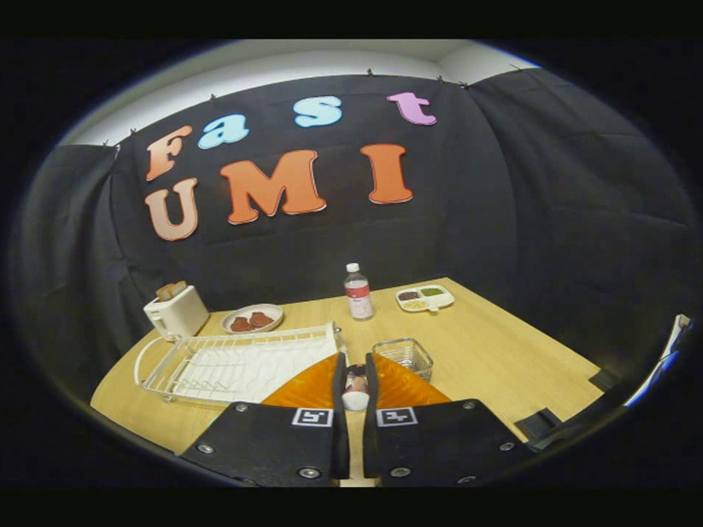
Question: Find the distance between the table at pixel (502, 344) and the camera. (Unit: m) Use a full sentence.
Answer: Judging by eye, the table at pixel (502, 344) is 0.404 meters from the camera.

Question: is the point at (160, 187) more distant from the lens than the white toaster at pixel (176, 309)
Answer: yes

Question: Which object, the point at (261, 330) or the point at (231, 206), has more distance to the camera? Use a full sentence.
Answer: From the camera's viewpoint, the farther of the point at (261, 330) and the point at (231, 206) is the point at (231, 206).

